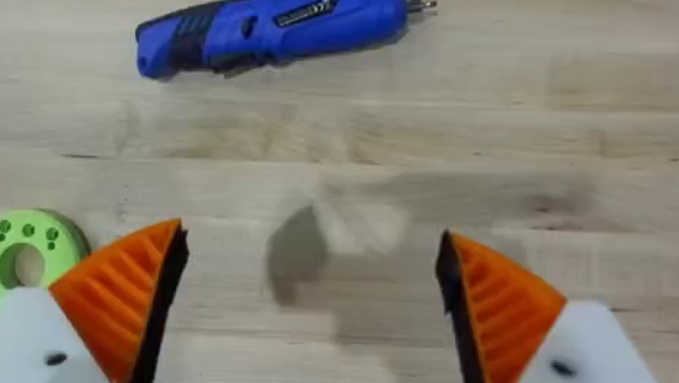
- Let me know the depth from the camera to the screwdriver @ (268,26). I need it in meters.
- Roughly 0.386 m.
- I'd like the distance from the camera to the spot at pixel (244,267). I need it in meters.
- Somewhere near 0.412 m.
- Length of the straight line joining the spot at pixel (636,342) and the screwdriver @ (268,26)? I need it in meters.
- Just about 0.359 m.
